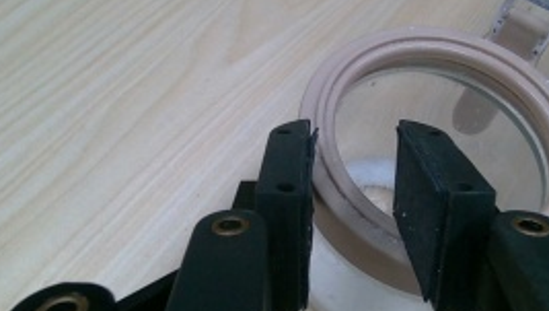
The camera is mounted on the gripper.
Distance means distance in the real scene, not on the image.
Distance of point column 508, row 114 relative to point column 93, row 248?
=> The real-world distance between point column 93, row 248 and point column 508, row 114 is approximately 16.8 cm.
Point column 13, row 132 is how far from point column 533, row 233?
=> The segment joining point column 533, row 233 and point column 13, row 132 has a length of 23.0 cm.
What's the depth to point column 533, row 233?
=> Looking through the camera, point column 533, row 233 is about 6.9 cm away.
